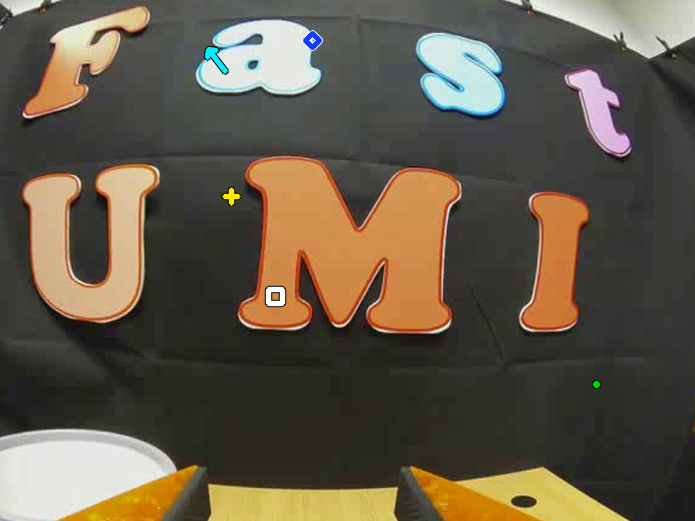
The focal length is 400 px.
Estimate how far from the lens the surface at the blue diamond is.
about 56.3 cm
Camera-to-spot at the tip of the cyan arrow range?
about 53.9 cm
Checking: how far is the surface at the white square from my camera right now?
about 49.9 cm
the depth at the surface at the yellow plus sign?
about 50.7 cm
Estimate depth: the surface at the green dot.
about 55.7 cm
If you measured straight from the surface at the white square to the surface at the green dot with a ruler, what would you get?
about 58.0 cm
